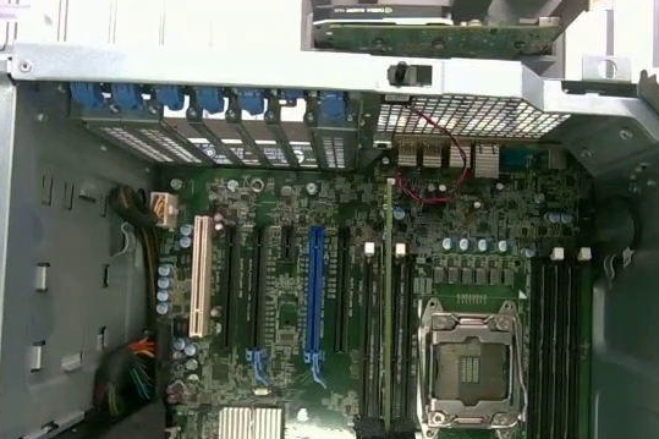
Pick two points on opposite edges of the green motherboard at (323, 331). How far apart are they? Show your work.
Real size ≈ 30.6 cm
Endpoints: (175, 337), (589, 323)
Apparent size = √((589 − 175)² + (337 − 323)²) = 414 px
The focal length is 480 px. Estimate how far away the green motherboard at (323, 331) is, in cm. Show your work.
Depth = focal length × real size ÷ apparent size = 480 × 30.6 ÷ 414 = 35.5 cm
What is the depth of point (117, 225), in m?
0.308
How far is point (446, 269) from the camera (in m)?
0.357
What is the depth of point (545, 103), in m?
0.227
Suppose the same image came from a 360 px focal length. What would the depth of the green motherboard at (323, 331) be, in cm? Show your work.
Depth = focal length × real size ÷ apparent size = 360 × 30.6 ÷ 414 = 26.6 cm
